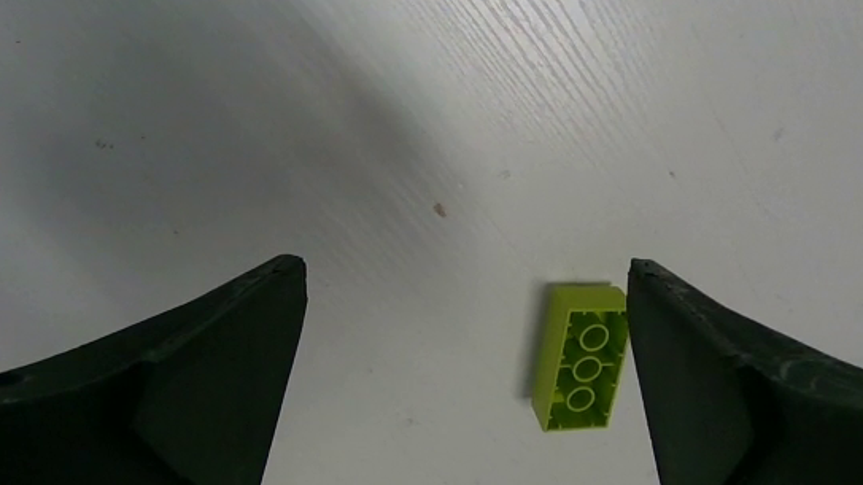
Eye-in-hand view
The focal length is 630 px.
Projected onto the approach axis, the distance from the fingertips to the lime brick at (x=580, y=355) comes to 0.039 m.
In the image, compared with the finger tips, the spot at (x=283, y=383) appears lower.
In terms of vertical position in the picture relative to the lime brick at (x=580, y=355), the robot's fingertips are further up.
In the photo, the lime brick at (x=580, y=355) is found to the right of the gripper.
